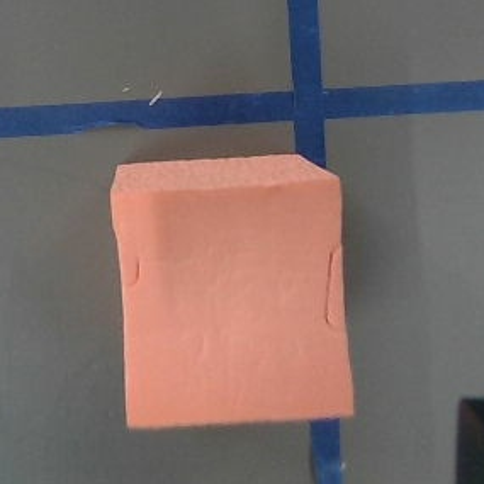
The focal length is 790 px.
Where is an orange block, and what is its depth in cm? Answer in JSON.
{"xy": [230, 243], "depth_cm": 20.3}
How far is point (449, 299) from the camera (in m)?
0.260
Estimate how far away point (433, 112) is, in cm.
25.6
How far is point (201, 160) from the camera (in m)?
0.254
